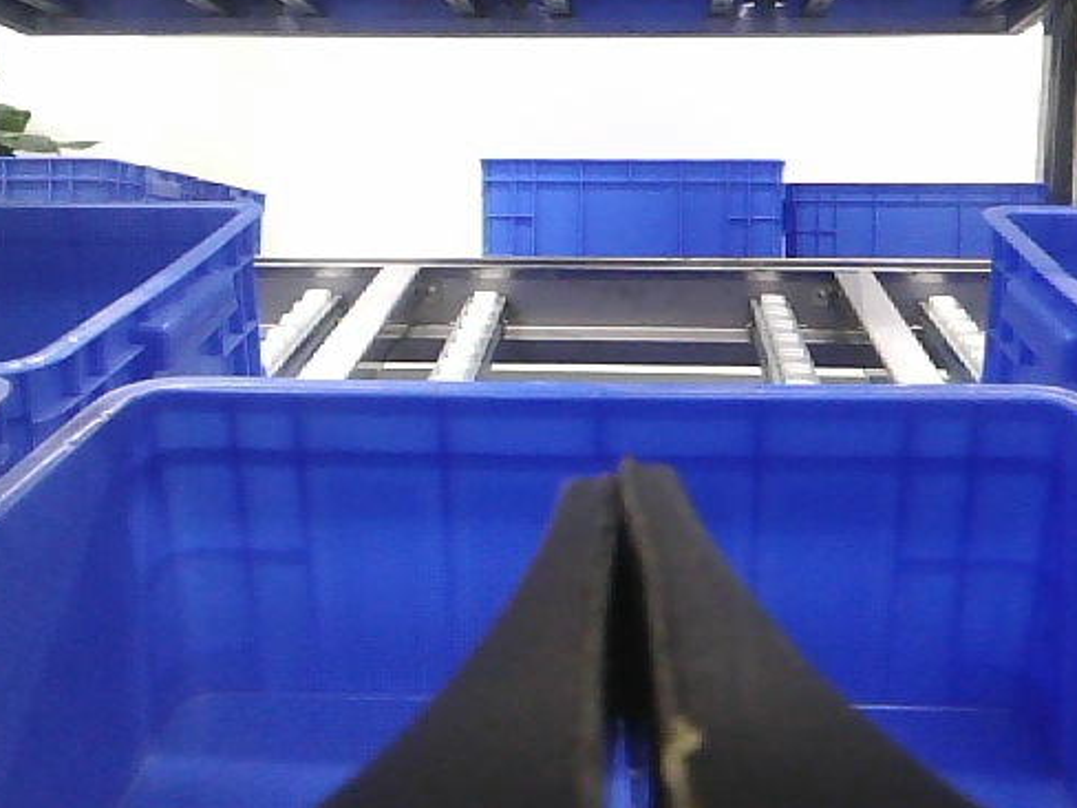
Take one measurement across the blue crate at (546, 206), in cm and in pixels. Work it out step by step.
True size ≈ 36.8 cm
Opposite edges: (484, 207), (781, 210)
Size in the image = sqrt((781 - 484)^2 + (210 - 207)^2) = 297 px
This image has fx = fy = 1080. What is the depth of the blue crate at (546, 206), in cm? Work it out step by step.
Depth = focal length * true size / size in the image = 1080 * 36.8 / 297 = 133.8 cm
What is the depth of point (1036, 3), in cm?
160.2
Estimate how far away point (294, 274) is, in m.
1.070
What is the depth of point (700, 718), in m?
0.071
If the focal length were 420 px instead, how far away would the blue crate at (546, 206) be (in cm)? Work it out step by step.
Depth = focal length * true size / size in the image = 420 * 36.8 / 297 = 52.0 cm
